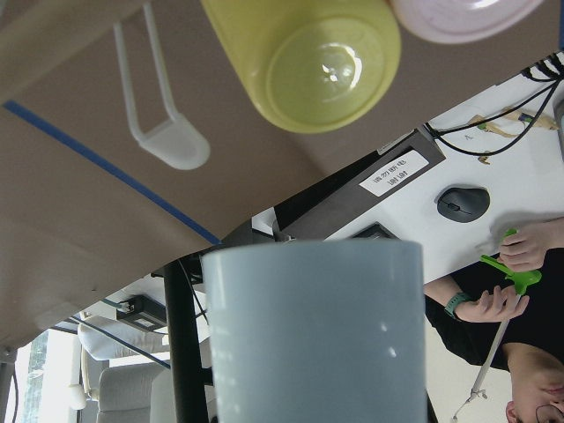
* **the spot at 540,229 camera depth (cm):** 85.4
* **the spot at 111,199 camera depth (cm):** 39.7
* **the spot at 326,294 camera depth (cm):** 7.6
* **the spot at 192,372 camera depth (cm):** 52.6
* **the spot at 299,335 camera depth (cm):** 7.5
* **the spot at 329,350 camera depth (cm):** 7.5
